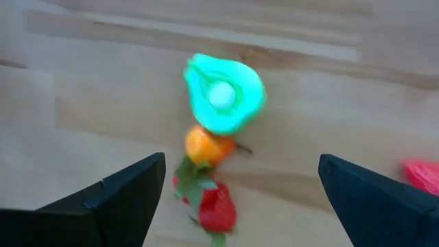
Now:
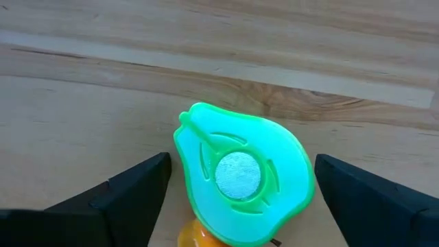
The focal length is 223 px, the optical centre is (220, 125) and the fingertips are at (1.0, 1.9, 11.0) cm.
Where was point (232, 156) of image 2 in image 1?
[218, 84]
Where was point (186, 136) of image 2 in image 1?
[192, 74]
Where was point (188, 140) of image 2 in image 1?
[193, 76]
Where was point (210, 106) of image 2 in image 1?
[206, 55]
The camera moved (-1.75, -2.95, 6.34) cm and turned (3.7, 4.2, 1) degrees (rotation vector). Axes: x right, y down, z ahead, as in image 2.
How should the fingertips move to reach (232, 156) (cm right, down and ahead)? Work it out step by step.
Same point in image 1: (218, 84)
Lens distortion: small
Corrected for the turn = (218, 84) rotated by (-3.7, -4.2, -1) degrees = (201, 99)
Disparity in y = 99 - 156 = -57 px
Pixels from centre = 99 - 125 = -26 px
Depth = (focal length * move down - pixels from centre * move ahead) / disparity = (223 * (-2.95) - (-26) * 6.34) / (-57) = (-657.85 - (-164.84)) / (-57) = -493.01 / (-57) = 8.6 cm
Right of the camera = (x - centre x) * depth / focal length = (232 - 220) * 8.6 / 223 = 0.5 cm
Down from the camera = (y - centre y) * depth / focal length = (156 - 125) * 8.6 / 223 = 1.2 cm
Offset = (right, down, depth) - fingertips = (0.5, 1.2, 8.6) - (1.0, 1.9, 11.0) = (-0.5, -0.7, -2.4) cm
Between the fingers? maybe
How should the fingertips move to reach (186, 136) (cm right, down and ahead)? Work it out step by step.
Same point in image 1: (192, 74)
Lens distortion: small
Corrected for the turn = (192, 74) rotated by (-3.7, -4.2, -1) degrees = (175, 89)
Disparity in y = 89 - 136 = -47 px
Pixels from centre = 89 - 125 = -36 px
Depth = (focal length * move down - pixels from centre * move ahead) / disparity = (223 * (-2.95) - (-36) * 6.34) / (-47) = (-657.85 - (-228.24)) / (-47) = -429.61 / (-47) = 9.1 cm
Right of the camera = (x - centre x) * depth / focal length = (186 - 220) * 9.1 / 223 = -1.4 cm
Down from the camera = (y - centre y) * depth / focal length = (136 - 125) * 9.1 / 223 = 0.4 cm
Offset = (right, down, depth) - fingertips = (-1.4, 0.4, 9.1) - (1.0, 1.9, 11.0) = (-2.4, -1.5, -1.9) cm
Between the fingers? no
